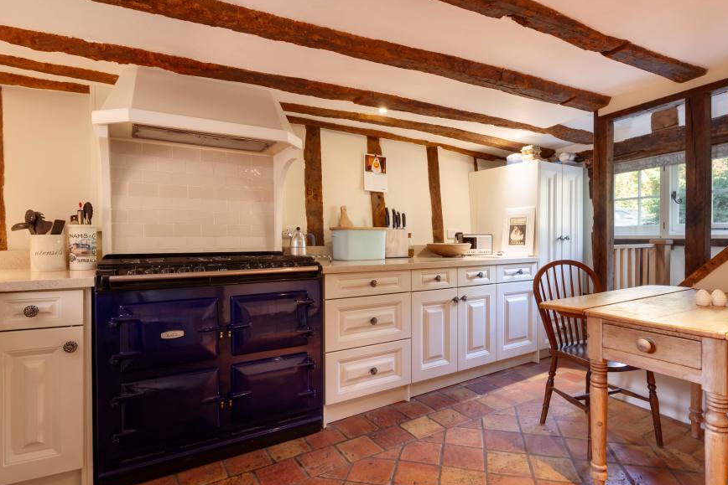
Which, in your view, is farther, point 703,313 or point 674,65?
point 674,65

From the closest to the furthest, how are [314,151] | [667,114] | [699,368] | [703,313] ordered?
1. [699,368]
2. [703,313]
3. [314,151]
4. [667,114]

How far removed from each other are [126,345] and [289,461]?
3.08 feet

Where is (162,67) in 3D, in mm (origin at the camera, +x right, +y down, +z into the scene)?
(-1048, -911, 2038)

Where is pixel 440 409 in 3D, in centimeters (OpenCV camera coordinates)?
(49, 107, 241)

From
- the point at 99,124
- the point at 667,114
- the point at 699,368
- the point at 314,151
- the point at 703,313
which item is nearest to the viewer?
the point at 699,368

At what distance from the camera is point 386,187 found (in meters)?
3.38

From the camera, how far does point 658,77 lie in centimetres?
239

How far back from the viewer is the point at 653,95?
2.48 meters

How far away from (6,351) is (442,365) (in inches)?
90.1

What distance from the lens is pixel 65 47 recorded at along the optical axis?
185 cm

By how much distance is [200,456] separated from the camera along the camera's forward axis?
184cm

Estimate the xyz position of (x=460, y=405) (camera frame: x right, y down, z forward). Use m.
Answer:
(0.63, 1.07, 2.45)

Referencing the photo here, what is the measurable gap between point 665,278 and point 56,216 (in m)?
5.04

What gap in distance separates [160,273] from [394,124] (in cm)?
206

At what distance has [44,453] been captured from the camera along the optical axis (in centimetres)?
157

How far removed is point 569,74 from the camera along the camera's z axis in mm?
2360

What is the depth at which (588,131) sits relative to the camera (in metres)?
3.47

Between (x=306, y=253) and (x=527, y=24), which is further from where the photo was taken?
(x=306, y=253)

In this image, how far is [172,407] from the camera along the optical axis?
1760mm

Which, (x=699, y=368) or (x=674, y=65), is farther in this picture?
(x=674, y=65)

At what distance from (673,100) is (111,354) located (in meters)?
3.44

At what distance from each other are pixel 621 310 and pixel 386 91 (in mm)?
1875
